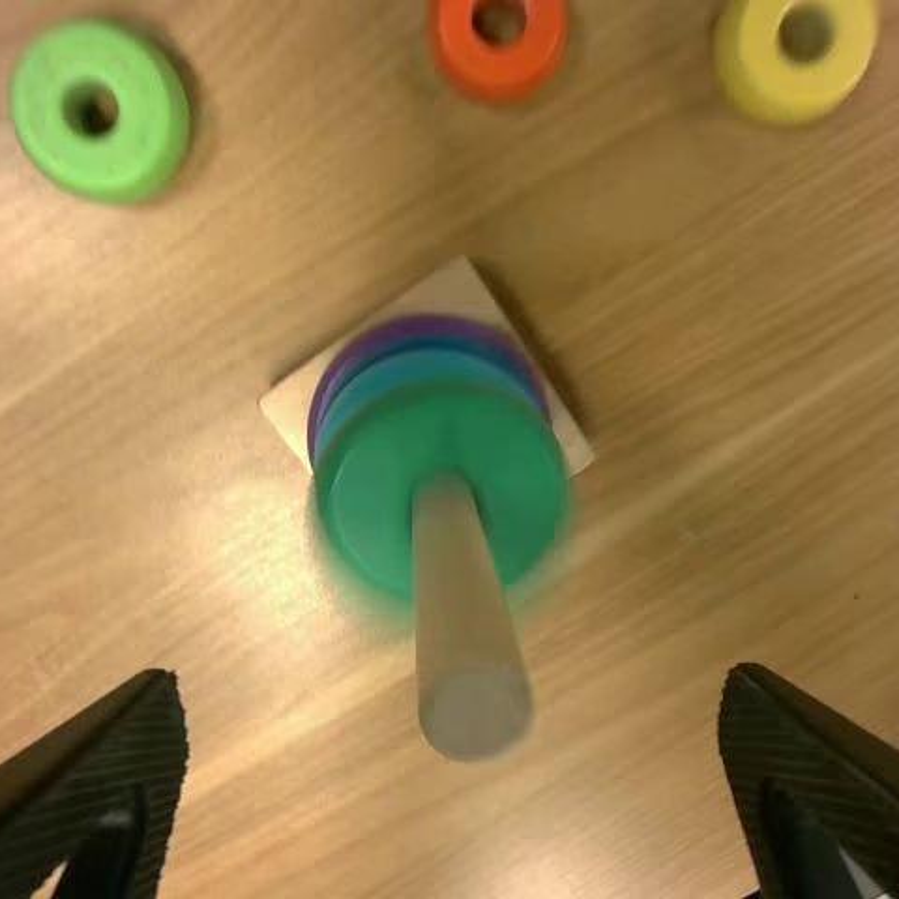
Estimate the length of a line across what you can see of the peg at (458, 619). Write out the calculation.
Real size: about 1.4 cm
Edges: (414, 622), (511, 616)
Apparent size = sqrt((511 - 414)^2 + (622 - 616)^2) = 97 px
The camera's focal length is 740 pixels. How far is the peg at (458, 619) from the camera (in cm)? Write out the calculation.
Distance from the camera = focal length * real size / apparent size = 740 * 1.4 / 97 = 10.7 cm
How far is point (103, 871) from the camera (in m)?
0.06
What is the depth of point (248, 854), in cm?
30.5
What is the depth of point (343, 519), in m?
0.17
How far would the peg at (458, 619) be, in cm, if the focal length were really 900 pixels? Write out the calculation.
Distance from the camera = focal length * real size / apparent size = 900 * 1.4 / 97 = 13.0 cm
